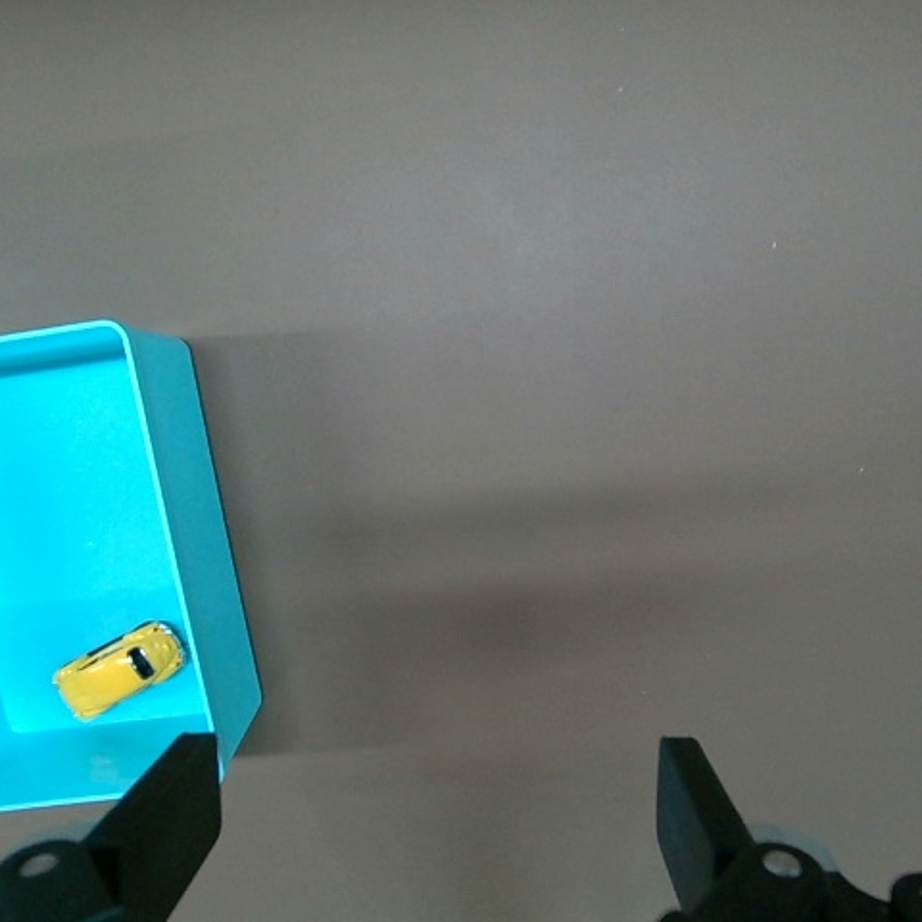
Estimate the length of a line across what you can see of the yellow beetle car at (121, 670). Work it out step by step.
Physical size: about 4.3 cm
Edges: (108, 644), (134, 694)
Size in pixels = sqrt((134 - 108)^2 + (694 - 644)^2) = 56 px
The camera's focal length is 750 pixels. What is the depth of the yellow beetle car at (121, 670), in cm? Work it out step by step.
Depth = focal length * physical size / size in pixels = 750 * 4.3 / 56 = 57.6 cm
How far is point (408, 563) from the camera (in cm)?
57.4
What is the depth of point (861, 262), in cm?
51.8
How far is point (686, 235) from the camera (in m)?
0.521
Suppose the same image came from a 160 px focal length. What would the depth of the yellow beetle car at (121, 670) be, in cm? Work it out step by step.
Depth = focal length * physical size / size in pixels = 160 * 4.3 / 56 = 12.3 cm
